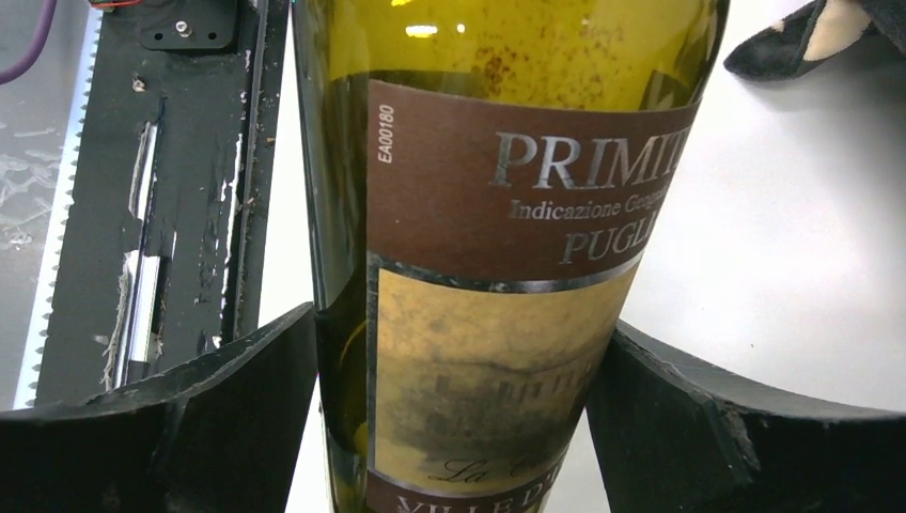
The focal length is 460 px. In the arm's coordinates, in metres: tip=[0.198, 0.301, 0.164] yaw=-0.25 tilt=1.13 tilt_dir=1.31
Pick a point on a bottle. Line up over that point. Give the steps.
Bottle: at (498, 111)
Where the gripper would land: (446, 310)
Error right in the picture ~ 0.007 m
Error up in the picture ~ 0.014 m
Picture right, in the arm's axes = (cos(yaw), sin(yaw)) = (cos(-0.25), sin(-0.25)) = (0.969, -0.247)
Picture up, in the arm's axes = (-sin(yaw), cos(yaw)) = (0.247, 0.969)
Move = error right * picture right + error up * picture up = 0.007 * (0.969, -0.247) + 0.014 * (0.247, 0.969) = (0.010, 0.012) m
New position = tip + move = (0.198, 0.301) + (0.010, 0.012) = (0.208, 0.313) m
Distance to move = sqrt(0.010**2 + 0.012**2) = 0.016 m
Lined up to begin with (within 0.02 m)? 0.016 < 0.02, so yes
